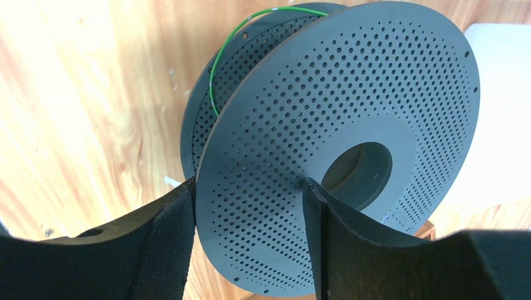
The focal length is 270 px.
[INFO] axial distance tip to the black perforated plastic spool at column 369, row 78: 1.3 inches.
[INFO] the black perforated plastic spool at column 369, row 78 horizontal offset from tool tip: 2.3 inches right.
